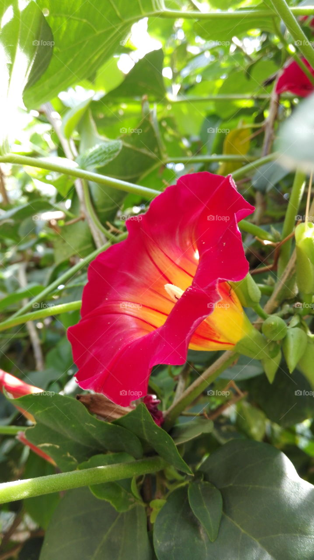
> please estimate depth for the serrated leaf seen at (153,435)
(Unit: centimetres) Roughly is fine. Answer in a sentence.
The depth of the serrated leaf seen at (153,435) is 21 cm.
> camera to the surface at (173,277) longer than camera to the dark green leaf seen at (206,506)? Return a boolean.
True
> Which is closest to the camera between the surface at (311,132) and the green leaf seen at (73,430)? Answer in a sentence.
Between the surface at (311,132) and the green leaf seen at (73,430), the one closer to the camera is the surface at (311,132).
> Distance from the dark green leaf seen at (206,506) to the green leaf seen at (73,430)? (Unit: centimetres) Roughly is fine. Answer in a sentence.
Between the green leaf seen at (73,430) and the dark green leaf seen at (206,506), the distance is 5 cm.
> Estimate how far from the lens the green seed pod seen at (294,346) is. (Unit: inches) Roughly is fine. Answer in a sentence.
The estimated depth of the green seed pod seen at (294,346) from the camera is 8 in.
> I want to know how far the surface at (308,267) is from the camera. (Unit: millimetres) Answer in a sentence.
Relative to the camera, the surface at (308,267) sits at a depth of 205 mm.
